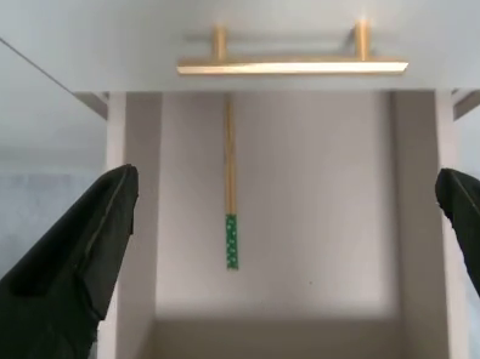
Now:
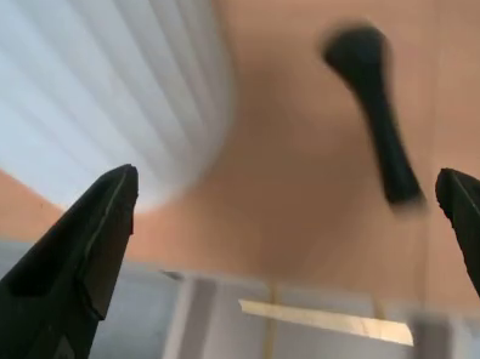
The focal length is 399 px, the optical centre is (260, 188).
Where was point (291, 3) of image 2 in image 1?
out of view
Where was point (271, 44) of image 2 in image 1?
out of view
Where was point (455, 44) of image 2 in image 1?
out of view
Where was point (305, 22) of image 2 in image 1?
out of view
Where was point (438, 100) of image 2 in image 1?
out of view
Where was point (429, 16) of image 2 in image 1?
out of view
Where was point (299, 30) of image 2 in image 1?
out of view
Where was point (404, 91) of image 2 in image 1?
out of view
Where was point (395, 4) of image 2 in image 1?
out of view
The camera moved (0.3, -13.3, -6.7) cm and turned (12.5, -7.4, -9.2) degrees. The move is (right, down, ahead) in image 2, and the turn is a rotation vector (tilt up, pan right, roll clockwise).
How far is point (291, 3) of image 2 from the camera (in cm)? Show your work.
Match in image 1: out of view, so can't triangulate
Depth ≈ 32.3 cm
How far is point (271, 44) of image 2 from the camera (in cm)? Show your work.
Match in image 1: out of view, so can't triangulate
Depth ≈ 31.2 cm
